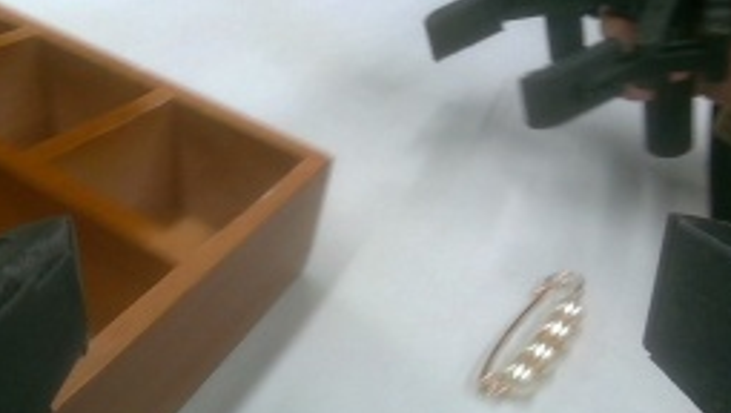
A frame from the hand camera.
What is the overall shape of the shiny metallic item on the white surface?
It is a long, narrow loop, somewhat like a thin oval.
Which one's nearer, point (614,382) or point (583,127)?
point (614,382)
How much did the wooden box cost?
The photo doesn't show a price, so I can't tell what the box cost.
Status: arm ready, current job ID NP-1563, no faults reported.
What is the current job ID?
NP-1563
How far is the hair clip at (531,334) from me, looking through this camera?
about 23.8 cm
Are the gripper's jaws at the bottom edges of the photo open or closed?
Open
